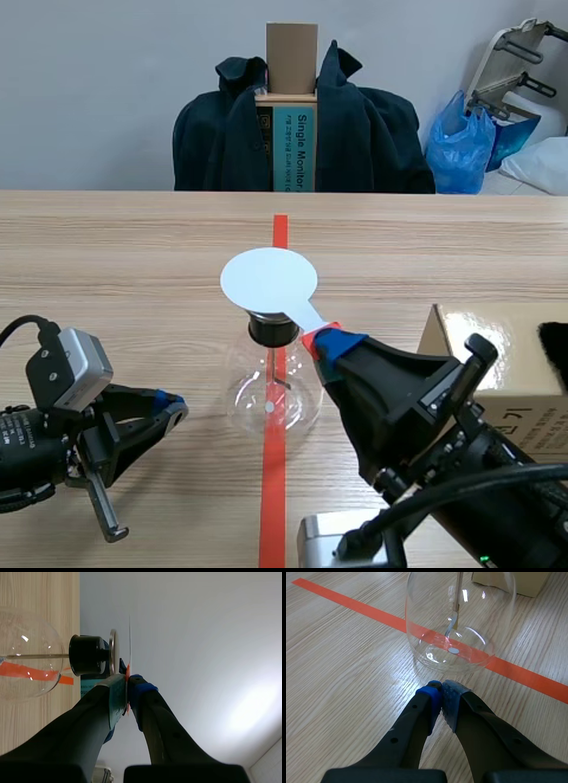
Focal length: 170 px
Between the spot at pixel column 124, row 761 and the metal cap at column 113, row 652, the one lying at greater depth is the spot at pixel column 124, row 761.
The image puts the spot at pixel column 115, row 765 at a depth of 209.1 cm.
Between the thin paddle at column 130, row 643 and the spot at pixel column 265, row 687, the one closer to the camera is the thin paddle at column 130, row 643.
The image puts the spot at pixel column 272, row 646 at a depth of 104.4 cm.
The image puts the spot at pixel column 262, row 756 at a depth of 201.1 cm.
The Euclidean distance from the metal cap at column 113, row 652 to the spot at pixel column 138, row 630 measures 84.8 cm.
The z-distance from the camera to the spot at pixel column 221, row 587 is 83.7 cm.
